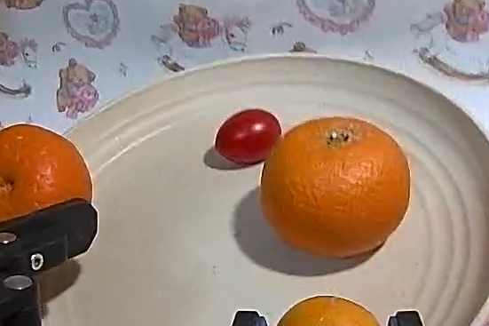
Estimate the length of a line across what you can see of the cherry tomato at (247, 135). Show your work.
Physical span ≈ 2.7 cm
Opposite edges: (228, 162), (265, 110)
Span in pixels = √((265 - 228)² + (162 - 110)²) = 64 px
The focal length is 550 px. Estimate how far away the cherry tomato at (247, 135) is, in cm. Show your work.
Distance = focal length × physical span / span in pixels = 550 × 2.7 / 64 = 23.2 cm
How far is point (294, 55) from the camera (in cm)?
25.4
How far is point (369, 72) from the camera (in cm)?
24.1
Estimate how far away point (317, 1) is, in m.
0.243
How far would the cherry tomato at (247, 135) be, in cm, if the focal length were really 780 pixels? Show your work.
Distance = focal length × physical span / span in pixels = 780 × 2.7 / 64 = 32.9 cm
